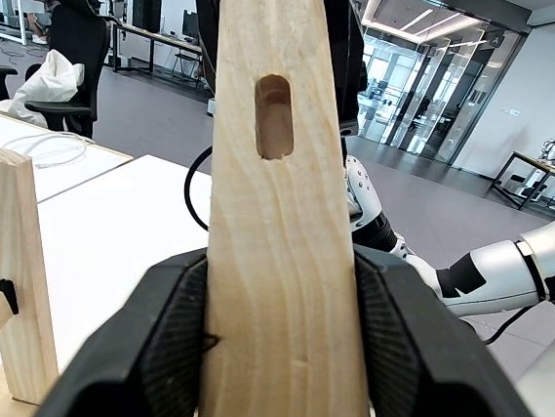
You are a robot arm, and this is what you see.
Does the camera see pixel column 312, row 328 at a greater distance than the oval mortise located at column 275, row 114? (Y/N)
N
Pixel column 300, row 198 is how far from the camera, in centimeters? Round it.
Close to 8 cm.
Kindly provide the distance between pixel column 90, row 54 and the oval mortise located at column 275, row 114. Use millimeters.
roughly 1670 mm
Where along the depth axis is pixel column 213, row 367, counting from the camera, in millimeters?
Close to 69 mm.
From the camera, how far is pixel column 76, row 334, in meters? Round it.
It's roughly 0.34 m from the lens.
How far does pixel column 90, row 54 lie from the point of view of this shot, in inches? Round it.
It's 55 in away.
